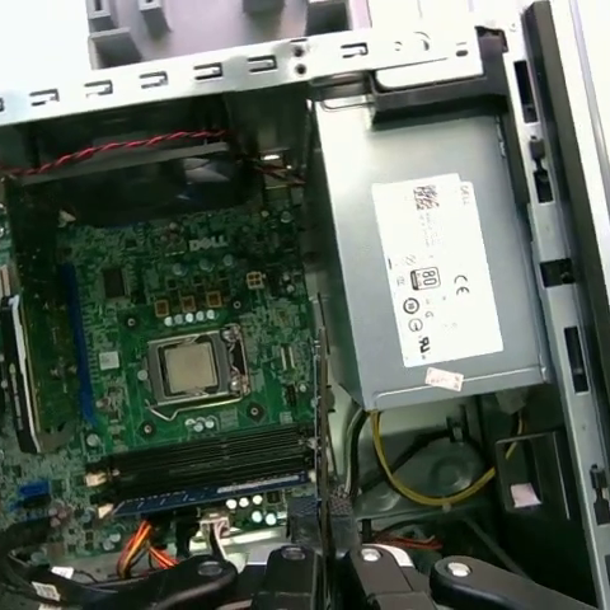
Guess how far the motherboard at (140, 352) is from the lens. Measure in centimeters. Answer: Roughly 34.9 centimeters.
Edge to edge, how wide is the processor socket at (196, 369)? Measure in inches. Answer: Roughly 2.6 inches.
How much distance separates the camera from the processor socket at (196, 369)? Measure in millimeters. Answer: Roughly 344 millimeters.
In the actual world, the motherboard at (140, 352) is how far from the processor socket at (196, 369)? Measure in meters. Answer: Roughly 0.042 meters.
